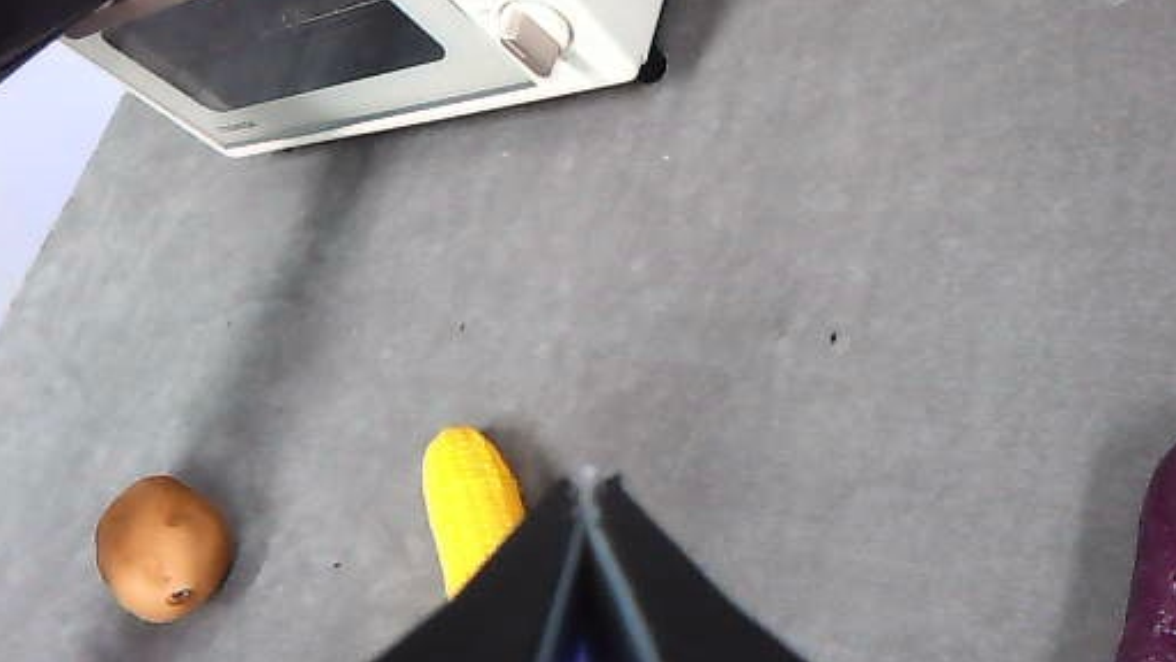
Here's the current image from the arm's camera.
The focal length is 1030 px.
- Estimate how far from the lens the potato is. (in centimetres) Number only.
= 53.6
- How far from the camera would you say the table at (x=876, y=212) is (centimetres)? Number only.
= 44.2
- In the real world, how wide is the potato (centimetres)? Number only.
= 7.8
